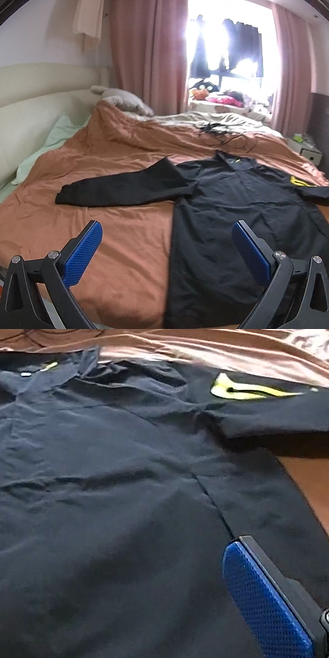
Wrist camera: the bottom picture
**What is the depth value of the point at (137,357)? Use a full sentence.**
The estimated depth of the point at (137,357) from the camera is 26.4 inches.

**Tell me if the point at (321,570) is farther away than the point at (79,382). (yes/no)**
no

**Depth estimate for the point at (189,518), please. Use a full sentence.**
The distance from the camera to the point at (189,518) is 13.3 inches.

